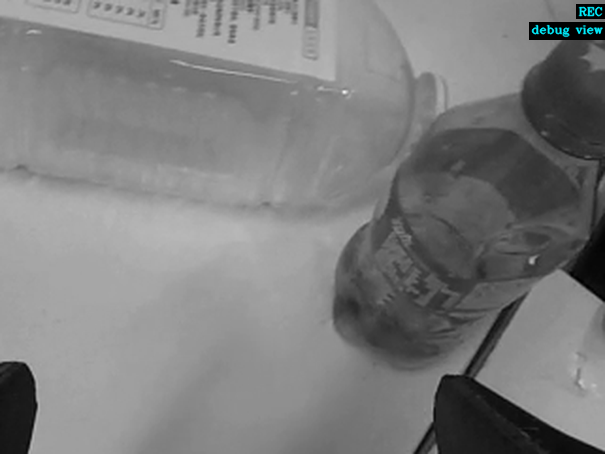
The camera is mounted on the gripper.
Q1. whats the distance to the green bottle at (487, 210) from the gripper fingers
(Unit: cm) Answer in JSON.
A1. {"answer_cm": 11.2}

